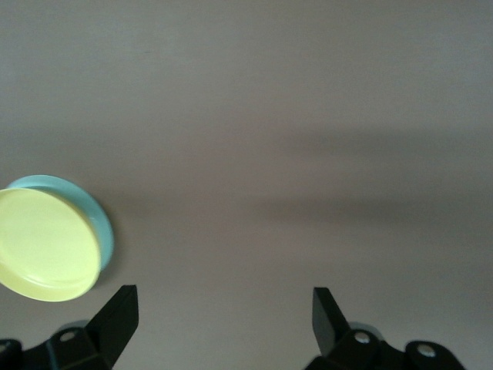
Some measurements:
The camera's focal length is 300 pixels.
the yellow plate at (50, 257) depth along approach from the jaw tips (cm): 28.7
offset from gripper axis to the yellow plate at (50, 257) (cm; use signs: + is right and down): [-29.3, 8.4]
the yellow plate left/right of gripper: left
